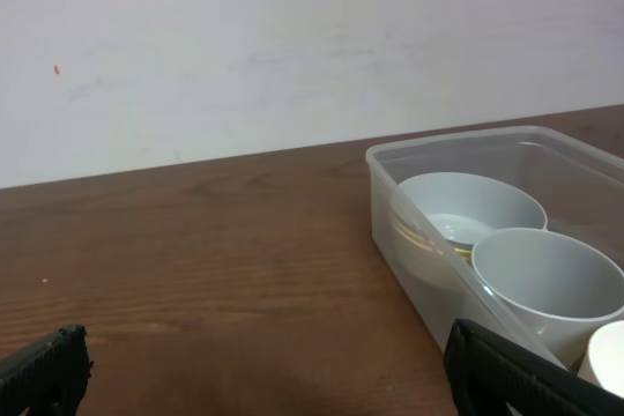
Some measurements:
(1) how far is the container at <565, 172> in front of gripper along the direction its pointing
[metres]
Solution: 0.236m.
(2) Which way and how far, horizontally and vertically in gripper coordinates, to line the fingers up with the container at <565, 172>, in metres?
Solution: Right by 0.267m and down by 0.042m.
